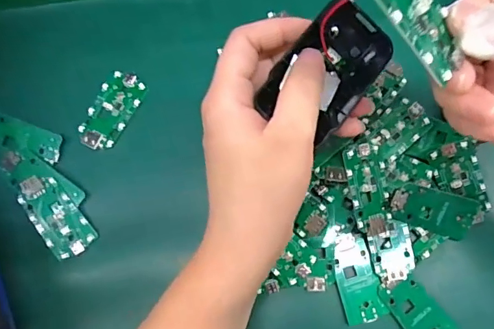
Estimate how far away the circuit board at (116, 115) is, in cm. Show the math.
Endpoints: (134, 74), (87, 147)
True size ≈ 6.7 cm
Size in the image = √((134 - 87)² + (147 - 74)²) = 87 px
Focal length ≈ 440 px
Depth = focal length · true size / size in the image = 440 · 6.7 / 87 = 33.9 cm
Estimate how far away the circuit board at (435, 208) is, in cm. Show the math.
Endpoints: (392, 197), (474, 222)
True size ≈ 6.3 cm
Size in the image = √((474 - 392)² + (222 - 197)²) = 86 px
Depth = focal length · true size / size in the image = 440 · 6.3 / 86 = 32.2 cm
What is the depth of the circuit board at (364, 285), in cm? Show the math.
Endpoints: (343, 233), (369, 322)
True size ≈ 6.8 cm
Size in the image = √((369 - 343)² + (322 - 233)²) = 93 px
Depth = focal length · true size / size in the image = 440 · 6.8 / 93 = 32.2 cm
